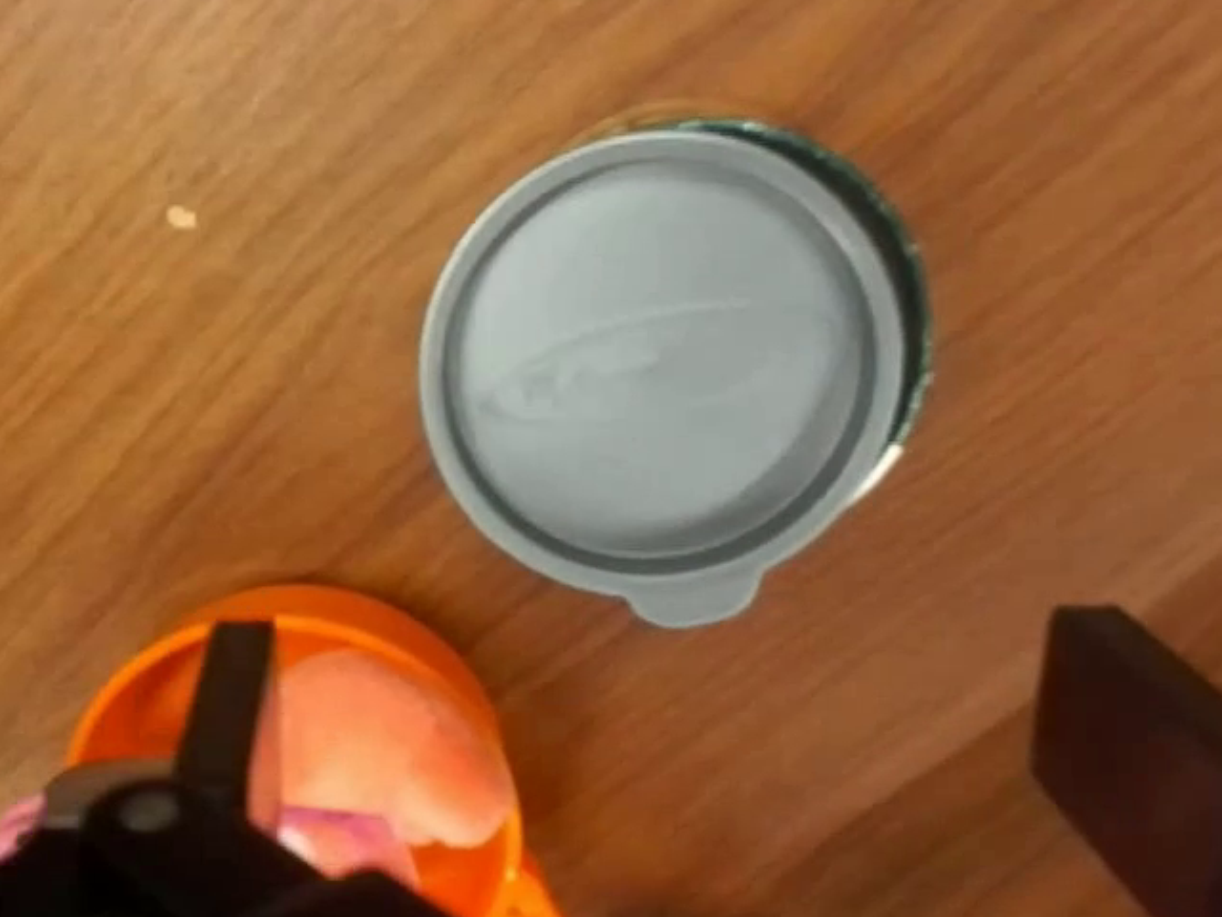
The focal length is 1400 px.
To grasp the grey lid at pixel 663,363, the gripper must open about 71 mm.
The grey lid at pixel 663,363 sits 201 mm from the camera.
